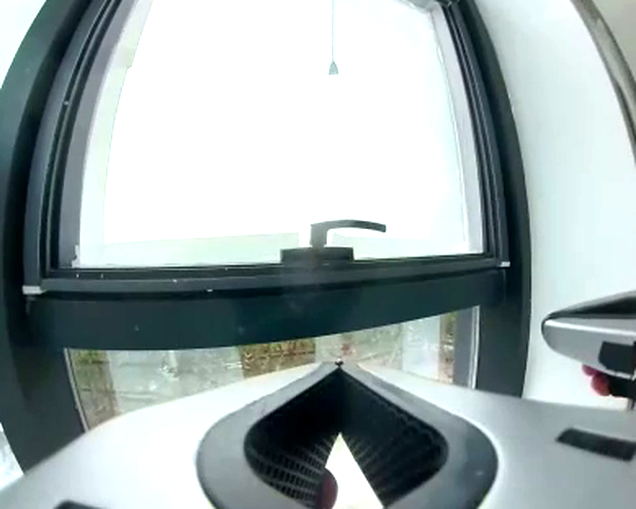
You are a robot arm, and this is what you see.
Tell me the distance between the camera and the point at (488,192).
The point at (488,192) appears at a camera distance of 464 millimetres.
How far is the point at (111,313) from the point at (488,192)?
The 3D distance between the point at (111,313) and the point at (488,192) comes to 701 millimetres.
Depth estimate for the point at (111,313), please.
From the viewpoint of this photo, the point at (111,313) is 264 millimetres away.
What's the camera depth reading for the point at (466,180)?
The camera is separated from the point at (466,180) by 511 millimetres.
